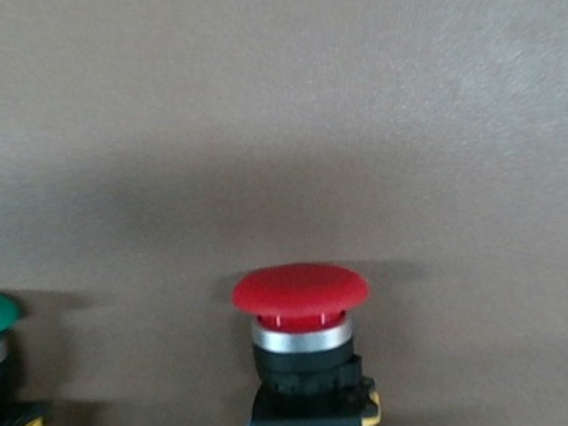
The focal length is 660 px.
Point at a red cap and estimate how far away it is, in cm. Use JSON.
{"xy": [306, 297], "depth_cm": 18.1}
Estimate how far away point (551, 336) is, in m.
0.21
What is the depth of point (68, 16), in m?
0.20
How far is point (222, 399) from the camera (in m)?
0.22
